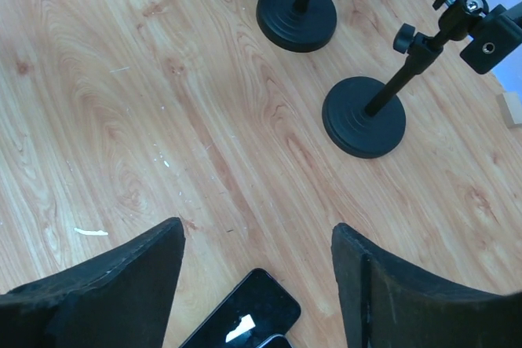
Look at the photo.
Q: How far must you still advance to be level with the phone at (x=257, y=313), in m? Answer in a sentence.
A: The along-axis distance from the fingertips to the phone at (x=257, y=313) works out to 0.041 m.
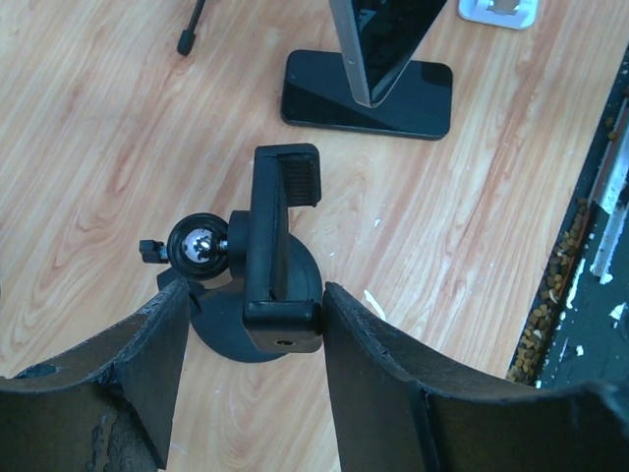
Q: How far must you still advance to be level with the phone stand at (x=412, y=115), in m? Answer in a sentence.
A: The along-axis distance from the fingertips to the phone stand at (x=412, y=115) works out to 0.234 m.
